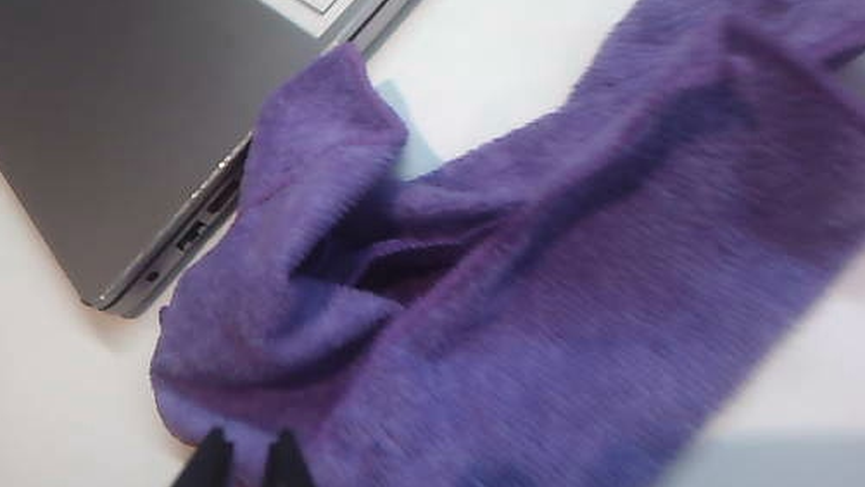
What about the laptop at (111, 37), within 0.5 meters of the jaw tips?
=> yes
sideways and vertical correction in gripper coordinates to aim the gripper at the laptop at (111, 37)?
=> left by 0.098 meters and down by 0.062 meters
